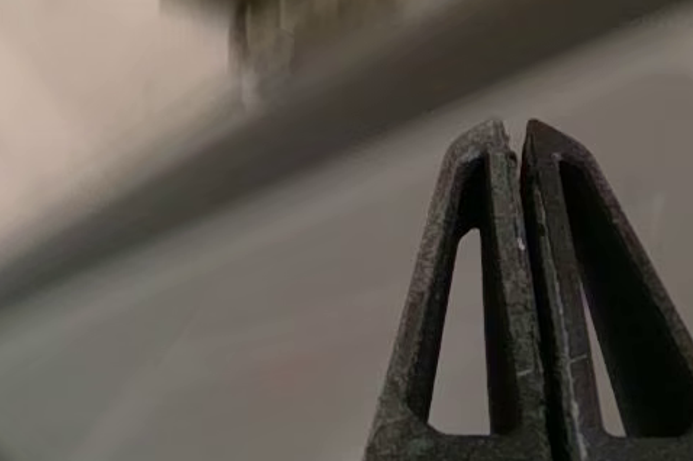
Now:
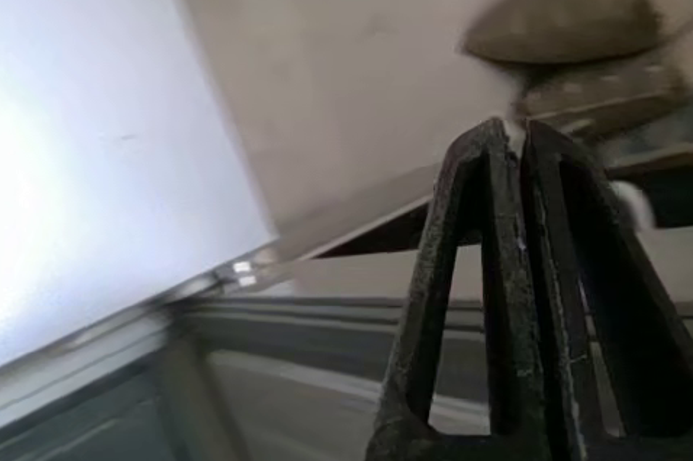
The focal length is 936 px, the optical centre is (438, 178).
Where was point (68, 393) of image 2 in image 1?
out of view
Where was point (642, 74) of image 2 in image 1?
out of view
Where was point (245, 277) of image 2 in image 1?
out of view
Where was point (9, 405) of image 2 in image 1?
out of view
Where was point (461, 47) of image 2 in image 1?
out of view
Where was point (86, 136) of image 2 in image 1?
out of view
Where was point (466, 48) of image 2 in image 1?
out of view
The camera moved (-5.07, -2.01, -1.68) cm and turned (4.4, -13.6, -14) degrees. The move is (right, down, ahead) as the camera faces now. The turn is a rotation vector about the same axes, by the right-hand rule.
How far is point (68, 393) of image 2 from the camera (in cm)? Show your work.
Same point in image 1: out of view, so can't triangulate
Depth by eye ≈ 56.8 cm
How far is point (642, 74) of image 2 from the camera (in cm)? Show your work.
Same point in image 1: out of view, so can't triangulate
Depth by eye ≈ 142.6 cm
